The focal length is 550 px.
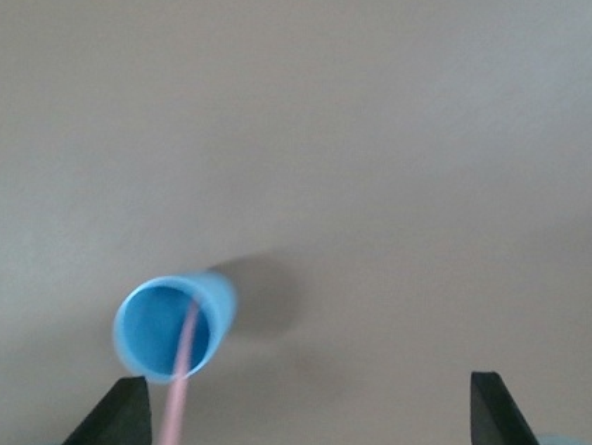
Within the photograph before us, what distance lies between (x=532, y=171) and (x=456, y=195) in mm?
74

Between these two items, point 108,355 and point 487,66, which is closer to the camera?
point 487,66

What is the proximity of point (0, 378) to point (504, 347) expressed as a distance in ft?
1.607

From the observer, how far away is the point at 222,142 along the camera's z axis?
1.718 ft

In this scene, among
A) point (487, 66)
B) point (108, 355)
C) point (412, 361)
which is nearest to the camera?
point (487, 66)

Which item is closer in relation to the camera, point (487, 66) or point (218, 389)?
point (487, 66)

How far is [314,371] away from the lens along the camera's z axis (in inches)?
20.80

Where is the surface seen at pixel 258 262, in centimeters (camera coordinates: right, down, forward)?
(-3.5, 3.7, 52.8)

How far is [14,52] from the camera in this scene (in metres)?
0.545

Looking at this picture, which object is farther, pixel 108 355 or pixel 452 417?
pixel 108 355

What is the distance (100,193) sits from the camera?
1.784 feet

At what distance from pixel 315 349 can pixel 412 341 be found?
0.092 meters

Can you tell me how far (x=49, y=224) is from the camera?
553mm

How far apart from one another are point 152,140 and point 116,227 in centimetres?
9.2

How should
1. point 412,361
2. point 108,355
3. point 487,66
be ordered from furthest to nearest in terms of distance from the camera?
1. point 108,355
2. point 412,361
3. point 487,66

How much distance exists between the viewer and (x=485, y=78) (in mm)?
484

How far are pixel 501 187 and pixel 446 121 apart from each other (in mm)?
80

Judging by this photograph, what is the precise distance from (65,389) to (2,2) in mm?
383

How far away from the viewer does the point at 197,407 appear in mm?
547

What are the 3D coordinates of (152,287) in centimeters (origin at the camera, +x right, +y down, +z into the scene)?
(-11.9, 5.4, 47.5)

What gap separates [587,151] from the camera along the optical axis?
1.564 feet

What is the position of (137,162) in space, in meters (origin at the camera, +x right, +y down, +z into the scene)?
(-0.152, -0.058, 0.537)

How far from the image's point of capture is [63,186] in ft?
1.799
